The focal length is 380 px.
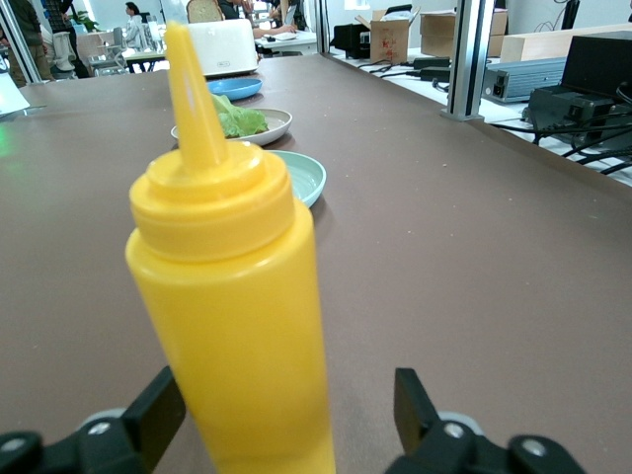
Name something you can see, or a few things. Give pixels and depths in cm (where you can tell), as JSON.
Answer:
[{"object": "white toaster", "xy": [224, 46], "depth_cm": 123.0}, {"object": "mint-green plate", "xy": [301, 177], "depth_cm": 44.3}, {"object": "brown table", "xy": [444, 237], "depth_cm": 34.0}, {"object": "blue plate", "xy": [236, 88]}, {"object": "bottle", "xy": [233, 296], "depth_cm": 8.4}, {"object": "beige plate", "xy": [273, 123]}]

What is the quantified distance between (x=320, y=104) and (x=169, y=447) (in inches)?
29.82

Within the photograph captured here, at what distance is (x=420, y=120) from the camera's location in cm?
66.9

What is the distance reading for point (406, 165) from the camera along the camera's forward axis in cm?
49.3

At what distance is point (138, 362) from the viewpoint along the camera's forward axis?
23.8 centimetres

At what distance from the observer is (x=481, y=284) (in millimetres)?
280

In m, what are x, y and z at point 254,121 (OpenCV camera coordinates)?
(-0.099, -0.179, 0.586)

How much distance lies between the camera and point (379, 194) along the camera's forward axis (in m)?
0.422

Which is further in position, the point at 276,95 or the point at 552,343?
the point at 276,95

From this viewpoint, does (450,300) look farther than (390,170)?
No

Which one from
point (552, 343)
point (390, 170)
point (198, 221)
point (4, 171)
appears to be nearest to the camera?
point (198, 221)

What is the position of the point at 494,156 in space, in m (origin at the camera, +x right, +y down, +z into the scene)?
(0.231, -0.108, 0.501)

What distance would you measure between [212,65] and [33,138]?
0.665 m

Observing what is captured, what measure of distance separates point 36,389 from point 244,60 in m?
1.245

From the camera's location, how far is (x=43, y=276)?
328 millimetres

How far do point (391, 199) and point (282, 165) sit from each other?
0.327m

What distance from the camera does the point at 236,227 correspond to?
0.079 metres

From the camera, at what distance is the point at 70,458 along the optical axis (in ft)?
0.322
